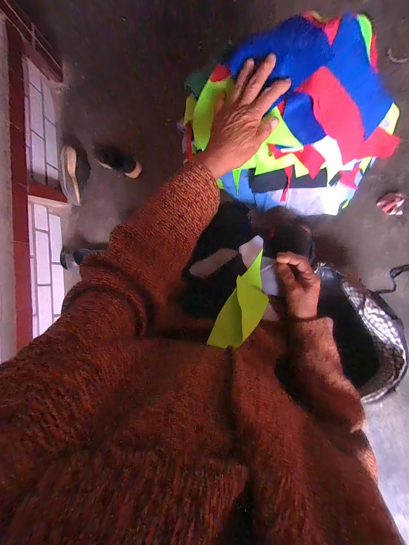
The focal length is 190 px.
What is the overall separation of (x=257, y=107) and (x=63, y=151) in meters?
0.996

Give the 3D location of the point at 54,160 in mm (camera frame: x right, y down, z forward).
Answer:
(-774, -581, 999)

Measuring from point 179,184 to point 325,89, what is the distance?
25.1 centimetres

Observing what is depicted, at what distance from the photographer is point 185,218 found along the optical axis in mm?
273

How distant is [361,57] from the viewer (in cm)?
30.4

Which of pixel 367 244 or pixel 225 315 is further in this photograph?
pixel 367 244

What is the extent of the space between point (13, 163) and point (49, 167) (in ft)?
0.784

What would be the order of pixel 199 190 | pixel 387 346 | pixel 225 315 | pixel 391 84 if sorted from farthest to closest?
pixel 391 84, pixel 387 346, pixel 225 315, pixel 199 190

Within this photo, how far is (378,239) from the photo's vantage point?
2.578ft

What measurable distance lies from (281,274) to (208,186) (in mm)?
209

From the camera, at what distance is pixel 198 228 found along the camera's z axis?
11.84 inches

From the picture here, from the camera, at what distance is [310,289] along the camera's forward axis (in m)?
0.339

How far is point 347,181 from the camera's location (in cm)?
38.2

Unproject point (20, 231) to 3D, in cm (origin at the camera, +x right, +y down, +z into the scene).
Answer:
(-70.8, -15.9, 74.5)

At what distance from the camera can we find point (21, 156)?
77.2 cm

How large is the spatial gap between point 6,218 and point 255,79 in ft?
3.056

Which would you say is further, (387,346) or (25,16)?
(25,16)

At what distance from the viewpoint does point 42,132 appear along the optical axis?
93.6 centimetres

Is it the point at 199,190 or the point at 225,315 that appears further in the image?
the point at 225,315

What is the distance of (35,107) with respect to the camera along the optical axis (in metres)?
0.916

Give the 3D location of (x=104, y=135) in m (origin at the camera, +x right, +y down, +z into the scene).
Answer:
(-0.485, -0.667, 0.941)

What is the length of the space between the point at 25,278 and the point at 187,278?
735 mm

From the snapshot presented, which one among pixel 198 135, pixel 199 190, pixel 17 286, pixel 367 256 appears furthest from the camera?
pixel 367 256
